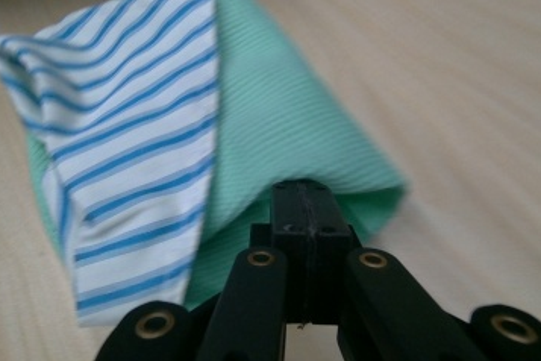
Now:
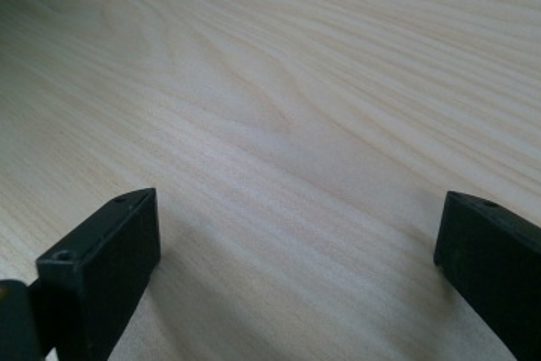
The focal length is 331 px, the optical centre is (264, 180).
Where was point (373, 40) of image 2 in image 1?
[534, 119]
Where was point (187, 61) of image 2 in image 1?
[348, 107]
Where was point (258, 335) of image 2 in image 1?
out of view
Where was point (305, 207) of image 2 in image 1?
[439, 275]
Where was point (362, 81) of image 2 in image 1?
[514, 162]
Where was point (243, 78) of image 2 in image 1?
[398, 135]
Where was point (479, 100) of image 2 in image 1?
out of view
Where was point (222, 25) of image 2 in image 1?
[384, 74]
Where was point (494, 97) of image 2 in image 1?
out of view
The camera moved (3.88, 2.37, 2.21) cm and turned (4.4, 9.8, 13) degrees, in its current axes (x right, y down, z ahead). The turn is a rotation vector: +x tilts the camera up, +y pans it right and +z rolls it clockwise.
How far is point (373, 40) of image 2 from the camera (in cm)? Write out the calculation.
In image 1: (534, 119)
Lens distortion: small
Without the rotation = (534, 119) rotated by (-4.4, -9.8, -13) degrees = (433, 104)
Disparity in y = 104 - 40 = 64 px
Pixels from centre = 104 - 180 = -76 px
Depth = (focal length * move down - pixels from centre * move ahead) / disparity = (331 * 2.37 - (-76) * 2.21) / 64 = (784.47 - (-167.96)) / 64 = 952.43 / 64 = 14.9 cm
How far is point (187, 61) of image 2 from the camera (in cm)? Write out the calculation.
In image 1: (348, 107)
Lens distortion: small
Without the rotation = (348, 107) rotated by (-4.4, -9.8, -13) degrees = (274, 124)
Disparity in x = 274 - 187 = 87 px
Pixels from centre = 274 - 264 = 10 px
Depth = (focal length * move right - pixels from centre * move ahead) / disparity = (331 * 3.88 - 10 * 2.21) / 87 = (1284.28 - 22.1) / 87 = 1262.18 / 87 = 14.5 cm
